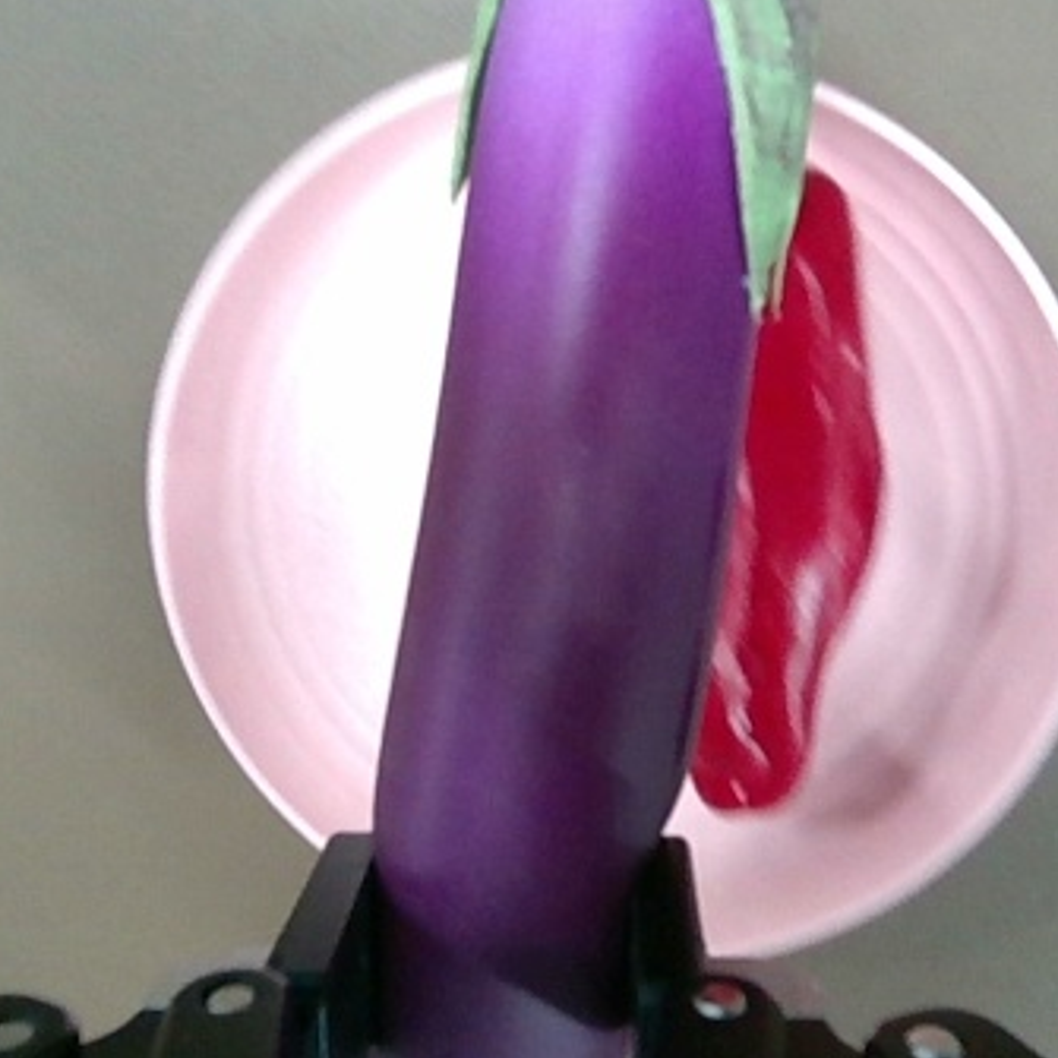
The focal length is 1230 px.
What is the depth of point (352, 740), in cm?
29.1
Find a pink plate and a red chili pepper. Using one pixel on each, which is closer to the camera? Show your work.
Pink plate: pixel (307, 348), depth ≈ 26.8 cm
Red chili pepper: pixel (806, 500), depth ≈ 23.2 cm
Comparison: 23.2 < 26.8
Answer: red chili pepper
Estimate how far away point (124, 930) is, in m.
0.325
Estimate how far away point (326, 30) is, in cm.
26.2
